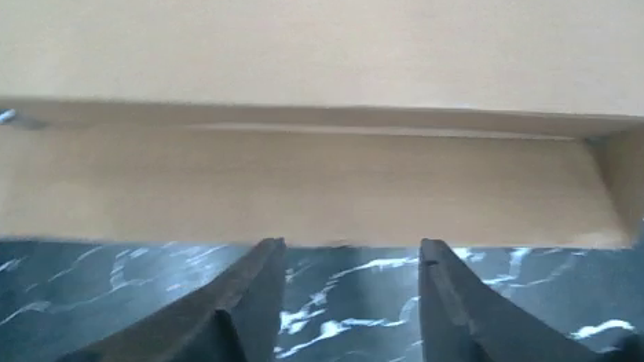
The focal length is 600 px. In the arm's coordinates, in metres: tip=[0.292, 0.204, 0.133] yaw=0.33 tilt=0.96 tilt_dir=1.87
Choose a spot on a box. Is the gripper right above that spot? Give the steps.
Box: at (324, 37)
Going straight down, the gripper lands at: (347, 242)
Gap right in the image ≈ -0.009 m
Gap up in the image ≈ 0.075 m
Image right, in the arm's axes = (cos(yaw), sin(yaw)) = (cos(0.33), sin(0.33)) = (0.946, 0.324)
Image up, in the arm's axes = (-sin(yaw), cos(yaw)) = (-0.324, 0.946)
Move = gap right × image right + gap up × image up = -0.009 × (0.946, 0.324) + 0.075 × (-0.324, 0.946) = (-0.033, 0.068) m
New position = tip + move = (0.292, 0.204) + (-0.033, 0.068) = (0.259, 0.272) m
Length of the move = √((-0.033)² + 0.068²) = 0.076 m
Lined up (within 0.02 m)? 0.076 ≥ 0.02, so no
